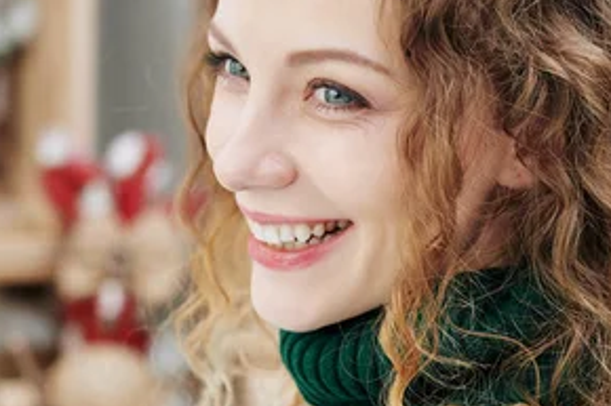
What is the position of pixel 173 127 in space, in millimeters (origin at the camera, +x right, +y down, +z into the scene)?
(-179, -103, 2617)

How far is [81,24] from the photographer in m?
2.20

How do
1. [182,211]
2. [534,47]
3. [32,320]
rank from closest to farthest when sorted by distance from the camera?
[534,47] → [182,211] → [32,320]

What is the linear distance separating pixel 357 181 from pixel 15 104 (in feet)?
5.30

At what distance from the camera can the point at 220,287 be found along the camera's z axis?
103cm

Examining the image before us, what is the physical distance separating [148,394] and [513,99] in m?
1.20

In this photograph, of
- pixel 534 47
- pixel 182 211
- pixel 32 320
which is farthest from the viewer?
pixel 32 320

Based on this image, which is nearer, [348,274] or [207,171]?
[348,274]

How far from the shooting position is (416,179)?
0.82 m

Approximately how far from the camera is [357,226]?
0.86 meters

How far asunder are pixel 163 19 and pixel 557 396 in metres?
1.87

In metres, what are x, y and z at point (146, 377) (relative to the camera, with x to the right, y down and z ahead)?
(-0.17, 0.18, 2.00)

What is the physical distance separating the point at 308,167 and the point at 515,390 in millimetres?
131

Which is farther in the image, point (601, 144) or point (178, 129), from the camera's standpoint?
point (178, 129)

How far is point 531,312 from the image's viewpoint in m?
0.84

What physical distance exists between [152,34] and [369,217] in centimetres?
183

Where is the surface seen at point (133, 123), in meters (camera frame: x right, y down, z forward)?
(-0.23, -0.11, 2.56)

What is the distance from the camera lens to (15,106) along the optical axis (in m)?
2.40

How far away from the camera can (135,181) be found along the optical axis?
6.86 ft

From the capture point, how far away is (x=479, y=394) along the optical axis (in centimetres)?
82

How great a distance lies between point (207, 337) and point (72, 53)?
119cm

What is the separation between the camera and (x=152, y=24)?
266 cm

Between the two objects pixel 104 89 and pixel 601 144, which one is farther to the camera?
pixel 104 89
